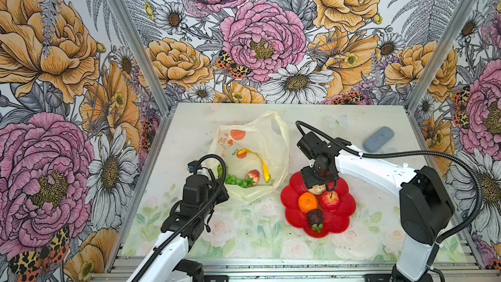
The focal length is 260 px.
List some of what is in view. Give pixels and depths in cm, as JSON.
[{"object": "grey-blue oval case", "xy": [374, 142], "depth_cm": 106.9}]
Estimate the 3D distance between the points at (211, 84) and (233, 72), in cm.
12.8
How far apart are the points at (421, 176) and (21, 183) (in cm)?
85.8
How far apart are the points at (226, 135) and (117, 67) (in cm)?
44.9
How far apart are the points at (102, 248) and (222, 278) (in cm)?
40.7
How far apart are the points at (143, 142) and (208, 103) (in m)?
0.339
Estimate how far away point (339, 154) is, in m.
0.626
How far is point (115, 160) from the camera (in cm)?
89.7
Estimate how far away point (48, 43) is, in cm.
63.1
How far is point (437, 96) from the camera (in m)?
1.082
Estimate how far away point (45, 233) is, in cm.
62.5
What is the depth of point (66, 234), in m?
0.683
